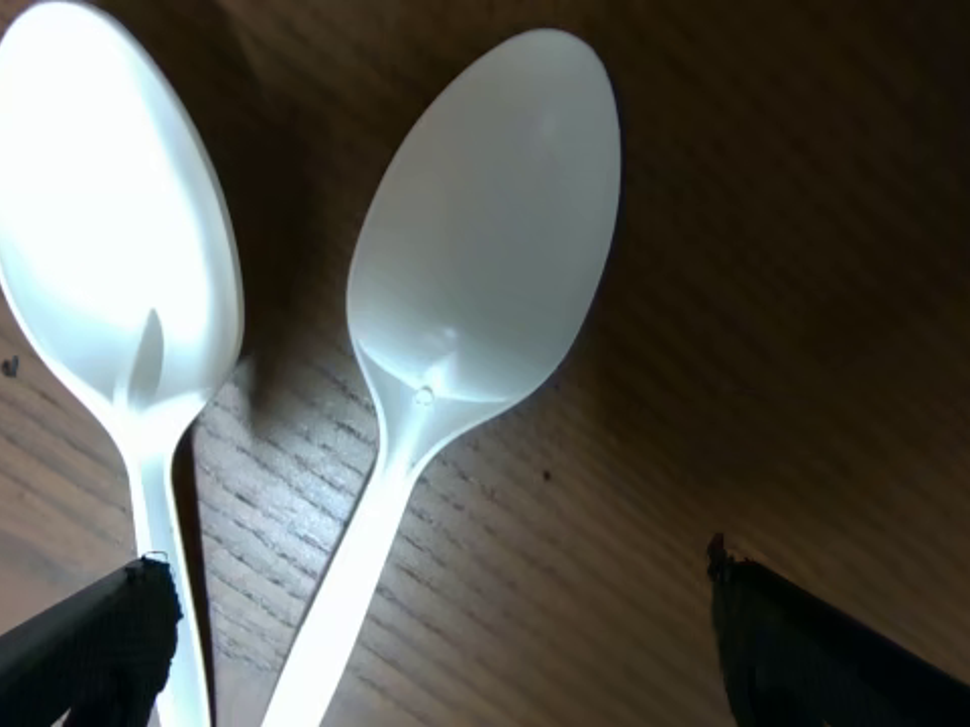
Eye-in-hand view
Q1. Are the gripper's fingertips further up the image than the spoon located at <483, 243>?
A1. No.

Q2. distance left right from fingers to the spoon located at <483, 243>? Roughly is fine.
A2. Estimate: 8 mm to the right.

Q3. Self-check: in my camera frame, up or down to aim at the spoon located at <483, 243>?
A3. Move the hand up.

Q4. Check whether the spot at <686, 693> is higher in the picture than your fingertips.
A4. No.

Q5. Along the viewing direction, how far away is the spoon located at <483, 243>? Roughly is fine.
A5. It's roughly 103 mm from the lens.

